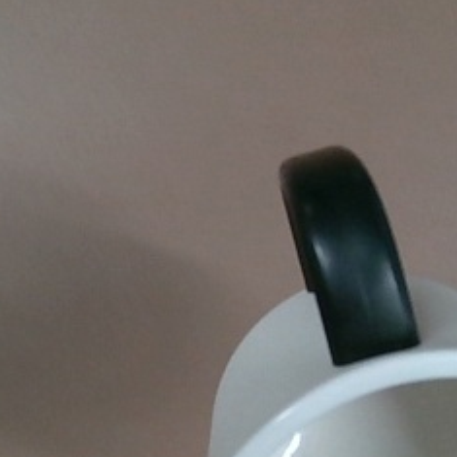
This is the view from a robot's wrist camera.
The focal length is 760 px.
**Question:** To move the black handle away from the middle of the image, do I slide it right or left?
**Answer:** Right.

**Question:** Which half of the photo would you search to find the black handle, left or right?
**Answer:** Right.

